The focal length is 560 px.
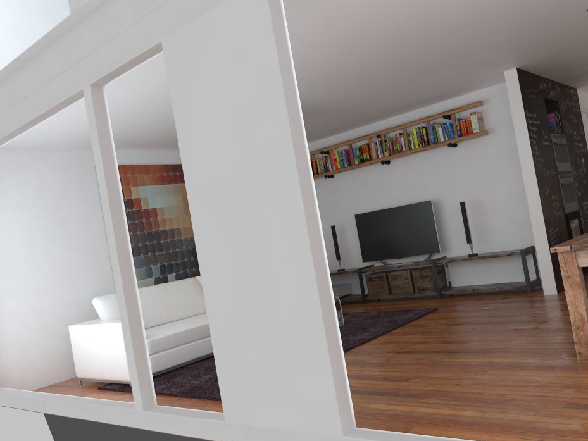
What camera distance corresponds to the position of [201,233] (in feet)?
9.82

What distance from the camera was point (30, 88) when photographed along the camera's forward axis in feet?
14.1

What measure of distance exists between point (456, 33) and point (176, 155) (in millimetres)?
4167

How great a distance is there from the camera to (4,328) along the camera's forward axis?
5580mm

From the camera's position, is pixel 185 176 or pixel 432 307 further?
pixel 432 307

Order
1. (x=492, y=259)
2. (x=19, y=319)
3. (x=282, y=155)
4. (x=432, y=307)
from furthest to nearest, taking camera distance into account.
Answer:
(x=492, y=259)
(x=432, y=307)
(x=19, y=319)
(x=282, y=155)

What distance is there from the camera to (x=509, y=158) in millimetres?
6820

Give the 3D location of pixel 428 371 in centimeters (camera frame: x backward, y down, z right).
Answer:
(-392, 106, 94)

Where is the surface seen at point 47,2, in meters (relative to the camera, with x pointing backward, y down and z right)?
(-6.47, -2.51, -2.83)

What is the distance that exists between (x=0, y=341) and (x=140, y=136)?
257 cm

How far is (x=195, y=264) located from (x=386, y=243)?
263cm

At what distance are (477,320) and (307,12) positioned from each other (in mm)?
3344

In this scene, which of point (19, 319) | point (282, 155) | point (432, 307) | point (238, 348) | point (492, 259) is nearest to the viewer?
point (282, 155)

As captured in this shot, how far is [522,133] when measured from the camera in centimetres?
618

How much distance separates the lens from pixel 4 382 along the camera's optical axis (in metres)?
5.50

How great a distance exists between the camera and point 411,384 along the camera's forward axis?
3672 millimetres

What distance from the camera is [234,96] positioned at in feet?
9.00

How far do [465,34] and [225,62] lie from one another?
2.72 meters

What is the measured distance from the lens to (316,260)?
8.32ft

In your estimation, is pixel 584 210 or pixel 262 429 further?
pixel 584 210

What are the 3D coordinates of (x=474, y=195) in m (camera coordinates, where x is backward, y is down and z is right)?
(-7.14, -0.32, 2.29)

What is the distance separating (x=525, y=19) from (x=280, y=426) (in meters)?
3.74
